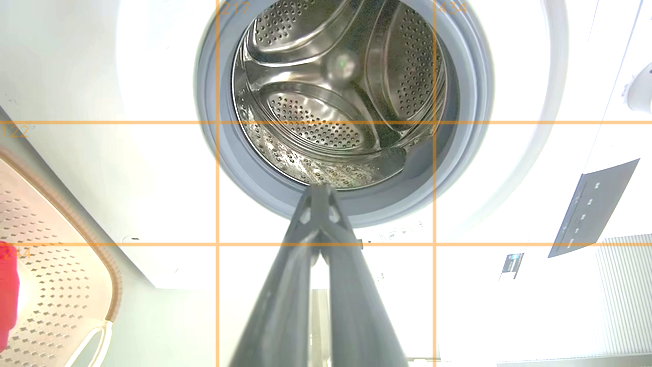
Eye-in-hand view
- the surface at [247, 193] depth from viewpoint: 38 cm.
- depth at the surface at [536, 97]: 26 cm.
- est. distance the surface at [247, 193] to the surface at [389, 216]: 21 cm.
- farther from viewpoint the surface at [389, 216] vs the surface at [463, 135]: The surface at [389, 216].
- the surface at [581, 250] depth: 37 cm.
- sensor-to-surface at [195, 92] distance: 30 cm.
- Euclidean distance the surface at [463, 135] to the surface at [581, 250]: 29 cm.
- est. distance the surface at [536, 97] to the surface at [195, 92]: 38 cm.
